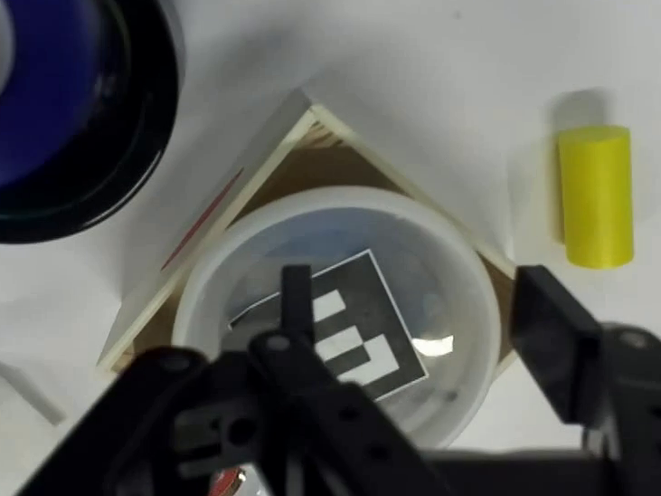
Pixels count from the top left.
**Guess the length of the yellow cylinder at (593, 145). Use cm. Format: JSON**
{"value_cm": 6.4}

